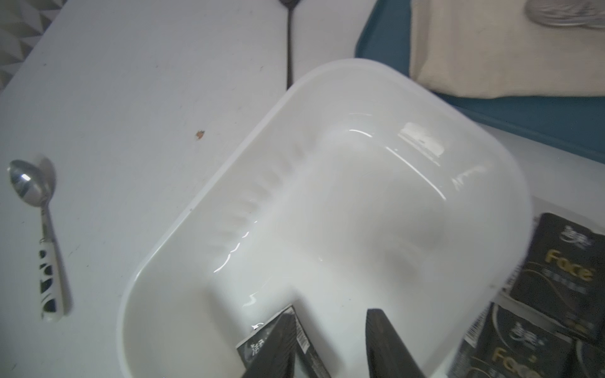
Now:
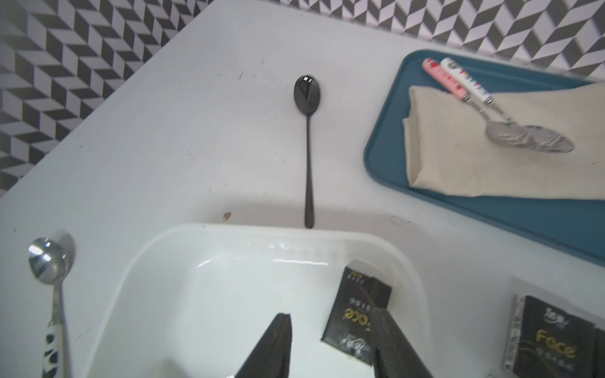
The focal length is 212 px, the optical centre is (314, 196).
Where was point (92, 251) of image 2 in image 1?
[70, 175]
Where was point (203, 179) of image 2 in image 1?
[173, 95]
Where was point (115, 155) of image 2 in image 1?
[80, 73]
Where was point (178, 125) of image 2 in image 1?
[142, 32]
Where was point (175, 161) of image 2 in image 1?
[142, 76]
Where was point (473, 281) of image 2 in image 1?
[477, 200]
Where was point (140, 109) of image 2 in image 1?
[100, 17]
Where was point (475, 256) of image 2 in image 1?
[485, 172]
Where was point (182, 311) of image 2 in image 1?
[160, 231]
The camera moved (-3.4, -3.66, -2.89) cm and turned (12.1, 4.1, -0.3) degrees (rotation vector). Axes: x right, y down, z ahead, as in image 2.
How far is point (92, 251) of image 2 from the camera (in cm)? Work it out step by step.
Same point in image 1: (70, 175)
Lens distortion: small
Corrected for the turn = (70, 175) rotated by (-12.1, -4.1, 0.3) degrees = (31, 219)
Disparity in x = 31 − 92 = -61 px
Pixels from centre = 31 − 314 = -283 px
Depth = (focal length × move right − pixels from centre × move ahead) ÷ disparity = (212 × (-3.4) − (-283) × (-2.89)) ÷ (-61) = (-720.8 − 817.87) ÷ (-61) = -1538.67 ÷ (-61) = 25.2 cm
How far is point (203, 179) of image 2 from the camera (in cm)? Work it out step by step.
Same point in image 1: (173, 95)
Lens distortion: small
Corrected for the turn = (173, 95) rotated by (-12.1, -4.1, 0.3) degrees = (162, 141)
Disparity in x = 162 − 203 = -41 px
Pixels from centre = 162 − 314 = -152 px
Depth = (focal length × move right − pixels from centre × move ahead) ÷ disparity = (212 × (-3.4) − (-152) × (-2.89)) ÷ (-41) = (-720.8 − 439.28) ÷ (-41) = -1160.08 ÷ (-41) = 28.3 cm
